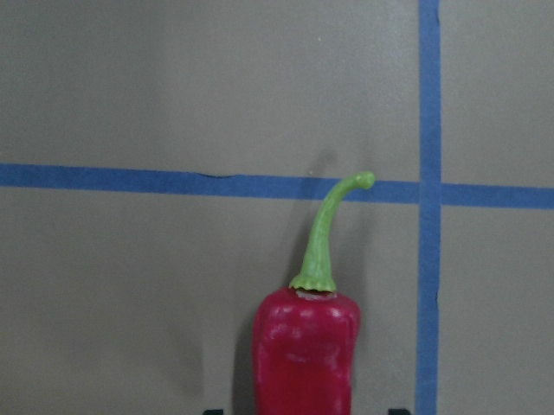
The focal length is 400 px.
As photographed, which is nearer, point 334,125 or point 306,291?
point 306,291

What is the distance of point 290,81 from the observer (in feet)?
0.593

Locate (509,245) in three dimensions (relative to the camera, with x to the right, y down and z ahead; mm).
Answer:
(105, 16, 182)

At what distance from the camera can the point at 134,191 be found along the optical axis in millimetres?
176

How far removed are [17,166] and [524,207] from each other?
226mm

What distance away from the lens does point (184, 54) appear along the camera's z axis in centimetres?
17.9

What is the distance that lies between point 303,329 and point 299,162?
7.3cm

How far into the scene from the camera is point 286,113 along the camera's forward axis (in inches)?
7.09

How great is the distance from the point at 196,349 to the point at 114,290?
4.4cm

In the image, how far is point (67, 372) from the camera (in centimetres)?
17.2

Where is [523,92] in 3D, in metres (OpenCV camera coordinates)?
(0.114, -0.054, 0.185)

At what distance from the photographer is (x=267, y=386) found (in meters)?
0.150

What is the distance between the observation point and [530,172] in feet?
0.602

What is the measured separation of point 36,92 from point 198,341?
5.14 inches

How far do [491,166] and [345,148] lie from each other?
2.65 inches

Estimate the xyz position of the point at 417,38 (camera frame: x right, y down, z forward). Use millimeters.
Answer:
(64, -78, 184)

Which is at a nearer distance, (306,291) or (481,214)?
(306,291)

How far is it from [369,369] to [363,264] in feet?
0.152

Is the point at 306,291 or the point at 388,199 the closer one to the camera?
the point at 306,291

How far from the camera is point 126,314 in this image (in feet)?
0.570

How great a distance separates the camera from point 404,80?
18.3 cm
